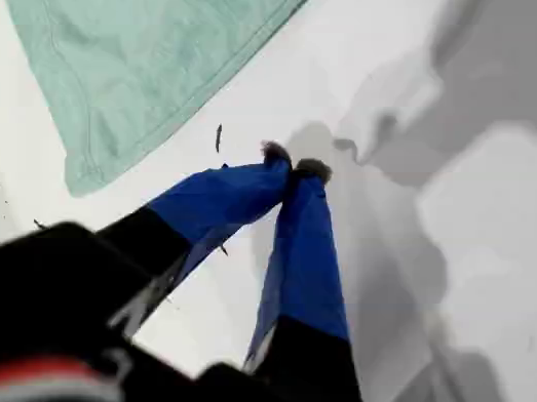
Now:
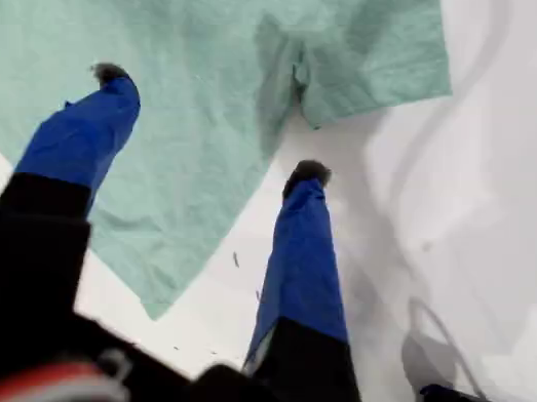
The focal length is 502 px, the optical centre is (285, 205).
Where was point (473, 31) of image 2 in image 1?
out of view
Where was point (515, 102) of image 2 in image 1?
out of view
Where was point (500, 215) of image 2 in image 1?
out of view
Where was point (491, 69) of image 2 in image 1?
out of view
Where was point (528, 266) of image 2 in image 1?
out of view
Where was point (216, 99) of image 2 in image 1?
out of view
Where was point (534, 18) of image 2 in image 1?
out of view
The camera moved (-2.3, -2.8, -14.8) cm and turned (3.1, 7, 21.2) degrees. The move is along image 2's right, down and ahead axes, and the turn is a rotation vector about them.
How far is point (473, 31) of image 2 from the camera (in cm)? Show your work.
In image 1: out of view, so can't triangulate
Estimated depth ≈ 27.0 cm
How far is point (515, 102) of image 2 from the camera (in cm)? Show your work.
In image 1: out of view, so can't triangulate
Estimated depth ≈ 27.1 cm
